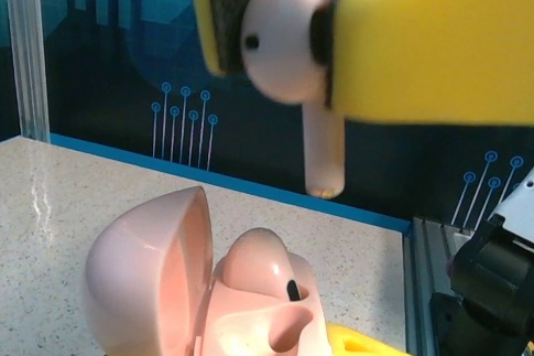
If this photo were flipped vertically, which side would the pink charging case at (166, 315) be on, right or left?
Left.

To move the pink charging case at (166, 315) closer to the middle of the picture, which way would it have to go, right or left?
Right.

